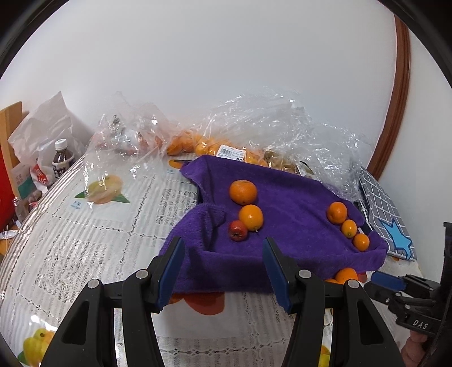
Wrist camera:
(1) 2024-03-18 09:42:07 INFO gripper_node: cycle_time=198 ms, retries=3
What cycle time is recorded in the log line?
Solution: The recorded cycle time is 198 ms.
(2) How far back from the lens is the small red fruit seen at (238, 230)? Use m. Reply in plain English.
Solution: Roughly 0.192 m.
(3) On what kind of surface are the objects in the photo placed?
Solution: A light, patterned cloth covering
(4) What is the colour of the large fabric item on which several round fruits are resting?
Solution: The large fabric item is purple.
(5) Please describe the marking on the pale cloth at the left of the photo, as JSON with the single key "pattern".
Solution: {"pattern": "fine grid with coloured round spots"}
